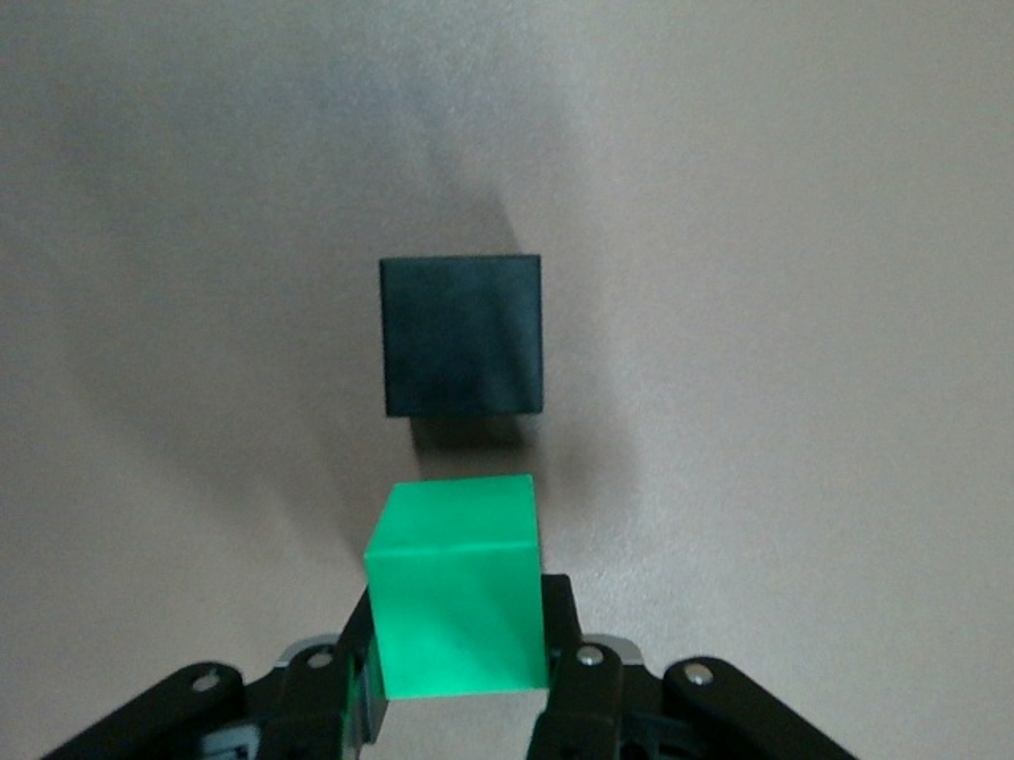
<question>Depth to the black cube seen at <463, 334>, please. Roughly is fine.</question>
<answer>5 in</answer>
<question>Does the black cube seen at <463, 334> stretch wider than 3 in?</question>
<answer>Nope</answer>
